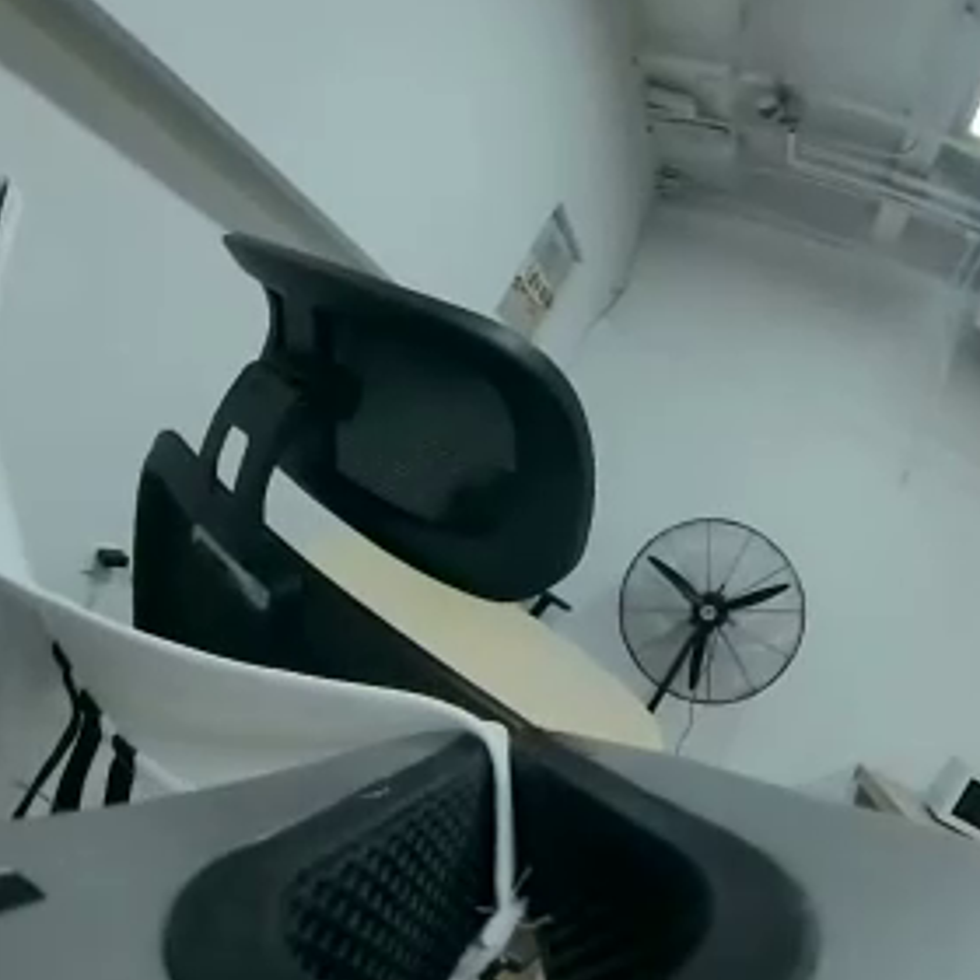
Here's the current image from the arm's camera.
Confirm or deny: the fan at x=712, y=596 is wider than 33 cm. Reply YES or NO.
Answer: YES
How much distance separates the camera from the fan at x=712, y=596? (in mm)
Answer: ~2165 mm
